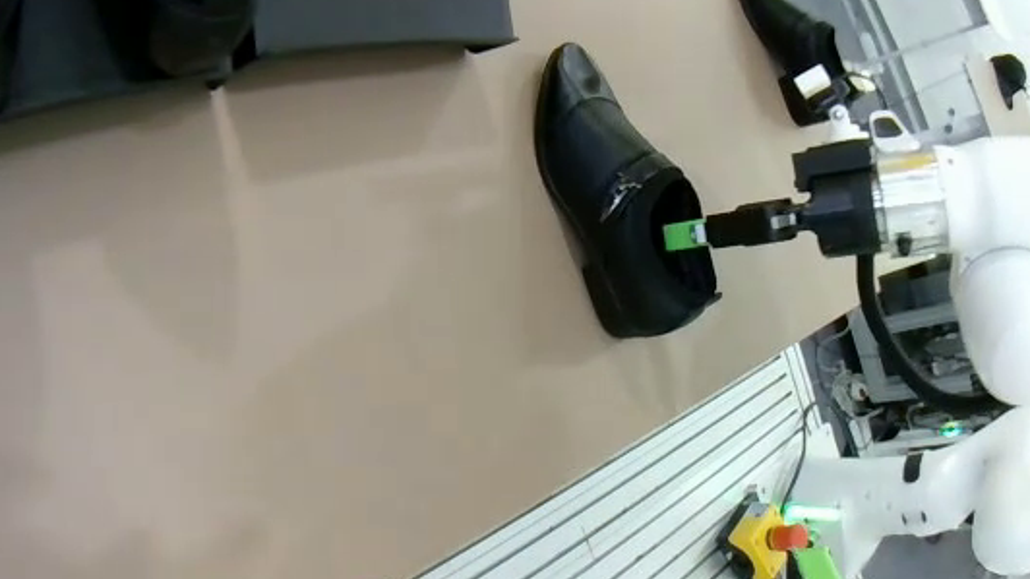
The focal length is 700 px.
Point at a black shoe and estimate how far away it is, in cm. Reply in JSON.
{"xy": [614, 188], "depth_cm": 54.5}
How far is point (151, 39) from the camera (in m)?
0.286
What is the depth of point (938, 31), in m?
3.182
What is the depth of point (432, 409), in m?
0.489
